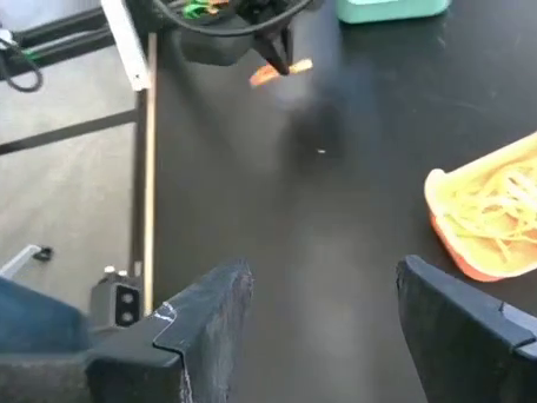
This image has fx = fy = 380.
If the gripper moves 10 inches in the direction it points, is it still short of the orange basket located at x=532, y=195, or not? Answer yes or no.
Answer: no
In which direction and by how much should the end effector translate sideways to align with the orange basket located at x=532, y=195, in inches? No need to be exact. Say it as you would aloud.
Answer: eight inches right
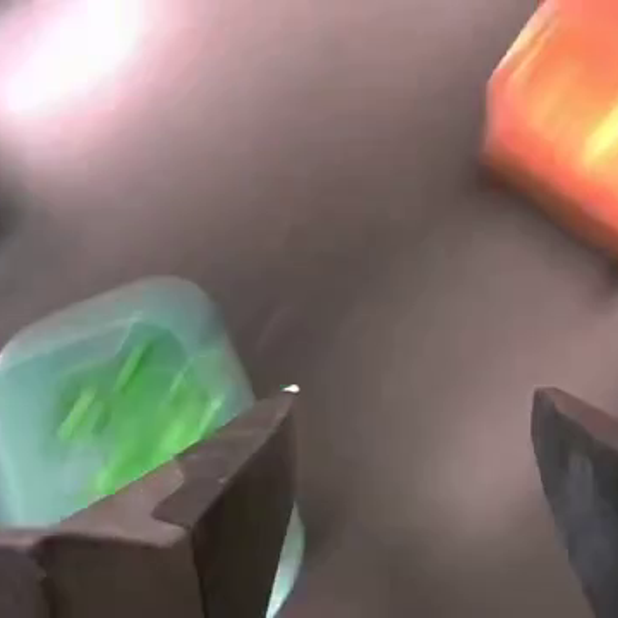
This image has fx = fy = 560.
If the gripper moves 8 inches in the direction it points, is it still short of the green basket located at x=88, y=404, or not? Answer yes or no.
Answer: no
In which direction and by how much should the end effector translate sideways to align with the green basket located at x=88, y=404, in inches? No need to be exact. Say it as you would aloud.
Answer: six inches left
